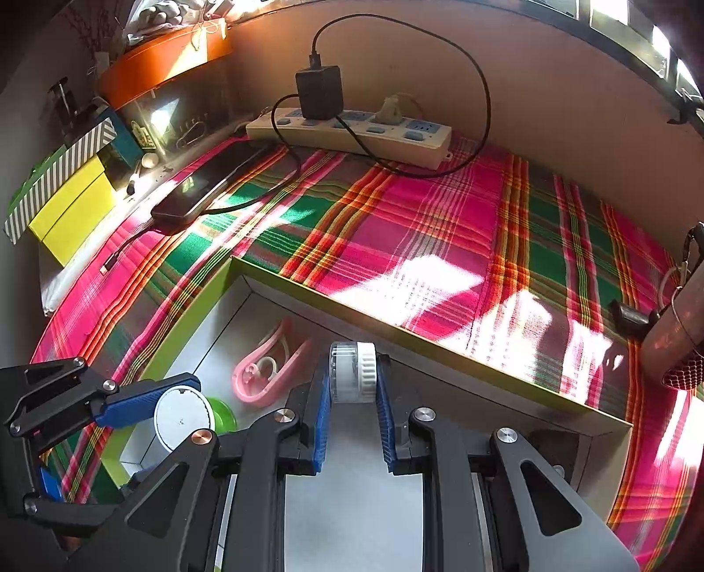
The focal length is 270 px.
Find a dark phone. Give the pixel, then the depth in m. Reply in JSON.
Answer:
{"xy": [207, 185], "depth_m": 0.233}

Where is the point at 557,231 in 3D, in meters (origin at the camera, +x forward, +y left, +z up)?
(0.191, -0.191, 0.059)

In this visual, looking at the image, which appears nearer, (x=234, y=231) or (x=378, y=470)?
(x=378, y=470)

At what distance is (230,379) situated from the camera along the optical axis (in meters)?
0.137

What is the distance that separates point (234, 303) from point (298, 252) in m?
0.058

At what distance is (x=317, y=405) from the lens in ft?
0.278

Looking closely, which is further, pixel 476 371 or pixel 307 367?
pixel 307 367

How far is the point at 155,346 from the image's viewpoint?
0.154 m

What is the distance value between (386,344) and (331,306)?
31mm

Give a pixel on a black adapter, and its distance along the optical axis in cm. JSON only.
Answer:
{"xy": [319, 93], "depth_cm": 24.3}

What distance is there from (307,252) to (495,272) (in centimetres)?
13.2

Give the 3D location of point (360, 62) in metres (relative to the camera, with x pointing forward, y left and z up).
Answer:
(0.266, -0.014, 0.315)

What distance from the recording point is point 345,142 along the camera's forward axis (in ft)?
0.845

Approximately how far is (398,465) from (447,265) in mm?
137

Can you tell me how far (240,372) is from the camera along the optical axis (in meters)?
0.121

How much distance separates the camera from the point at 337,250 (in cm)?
18.4

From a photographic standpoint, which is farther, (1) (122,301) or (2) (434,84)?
(2) (434,84)

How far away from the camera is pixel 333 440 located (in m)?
0.118

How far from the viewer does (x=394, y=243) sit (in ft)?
0.606

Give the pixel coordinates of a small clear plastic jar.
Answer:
(352, 372)
